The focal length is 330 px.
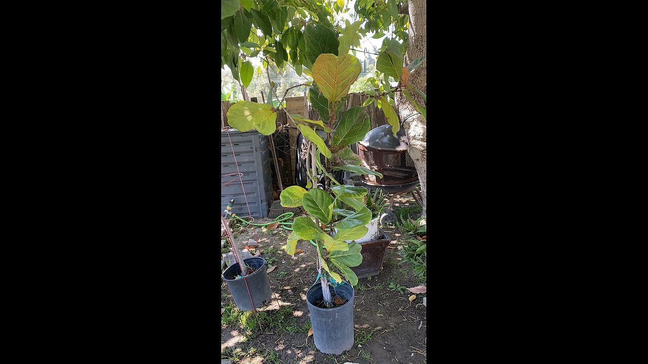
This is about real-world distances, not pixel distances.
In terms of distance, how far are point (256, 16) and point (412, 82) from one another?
1707 millimetres

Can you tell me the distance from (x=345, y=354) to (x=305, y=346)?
277 millimetres

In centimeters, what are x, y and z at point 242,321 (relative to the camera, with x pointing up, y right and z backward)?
(-104, -60, -244)

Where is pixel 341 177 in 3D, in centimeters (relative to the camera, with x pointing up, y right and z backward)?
(6, 24, -457)

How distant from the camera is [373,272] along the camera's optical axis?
2.94 m

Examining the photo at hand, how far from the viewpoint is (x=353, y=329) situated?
6.84ft

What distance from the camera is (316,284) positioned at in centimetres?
214

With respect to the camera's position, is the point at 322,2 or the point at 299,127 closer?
the point at 299,127

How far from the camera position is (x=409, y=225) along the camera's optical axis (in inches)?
148

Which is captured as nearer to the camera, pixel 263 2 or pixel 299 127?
pixel 299 127

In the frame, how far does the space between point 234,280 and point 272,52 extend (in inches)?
65.3

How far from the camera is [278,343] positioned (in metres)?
2.21

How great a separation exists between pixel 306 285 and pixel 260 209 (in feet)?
6.11

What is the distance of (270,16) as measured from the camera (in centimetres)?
130

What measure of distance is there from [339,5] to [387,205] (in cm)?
244

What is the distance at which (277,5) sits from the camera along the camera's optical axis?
1290 mm

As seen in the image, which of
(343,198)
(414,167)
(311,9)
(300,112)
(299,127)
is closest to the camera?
(299,127)

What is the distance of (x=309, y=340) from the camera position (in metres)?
2.23

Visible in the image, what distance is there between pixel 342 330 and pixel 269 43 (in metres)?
1.70

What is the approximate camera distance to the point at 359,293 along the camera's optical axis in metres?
2.70

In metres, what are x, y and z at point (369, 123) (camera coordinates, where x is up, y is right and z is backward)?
(0.18, 0.14, -1.02)

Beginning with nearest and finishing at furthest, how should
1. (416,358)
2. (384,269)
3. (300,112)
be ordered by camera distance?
(416,358) → (384,269) → (300,112)
